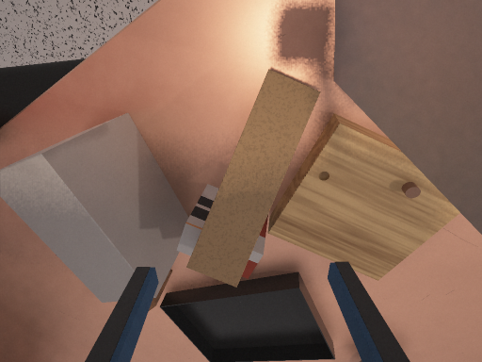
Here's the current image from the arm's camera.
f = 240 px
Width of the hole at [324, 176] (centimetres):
1.0
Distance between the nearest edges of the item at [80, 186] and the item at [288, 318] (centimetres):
12.0
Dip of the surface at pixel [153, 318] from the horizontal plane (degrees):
0
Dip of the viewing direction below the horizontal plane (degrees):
58
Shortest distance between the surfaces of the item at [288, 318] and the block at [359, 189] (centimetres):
6.8
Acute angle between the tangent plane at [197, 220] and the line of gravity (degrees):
0
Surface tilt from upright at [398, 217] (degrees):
90
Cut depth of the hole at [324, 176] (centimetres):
0.5
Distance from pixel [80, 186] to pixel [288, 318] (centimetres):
36.2
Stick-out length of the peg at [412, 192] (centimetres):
0.9
